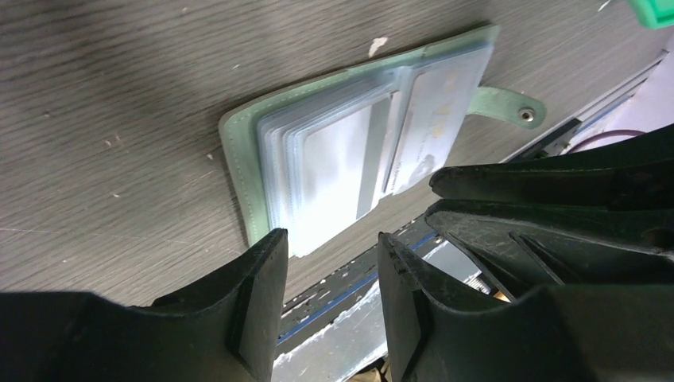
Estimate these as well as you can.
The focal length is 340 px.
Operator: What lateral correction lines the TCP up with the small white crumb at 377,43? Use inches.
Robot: right: 0.8
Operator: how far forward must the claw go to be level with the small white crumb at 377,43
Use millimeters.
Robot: 59
